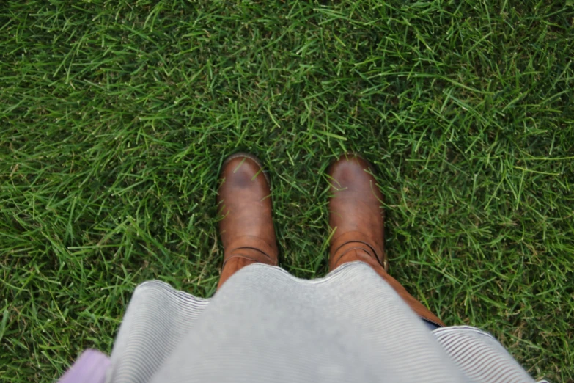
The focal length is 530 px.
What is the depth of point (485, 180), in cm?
83.4
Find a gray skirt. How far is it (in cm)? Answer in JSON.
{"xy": [297, 335], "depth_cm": 53.6}
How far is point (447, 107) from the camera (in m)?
0.839
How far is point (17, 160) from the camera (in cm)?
85.0
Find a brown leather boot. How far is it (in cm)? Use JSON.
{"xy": [361, 224], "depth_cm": 84.2}
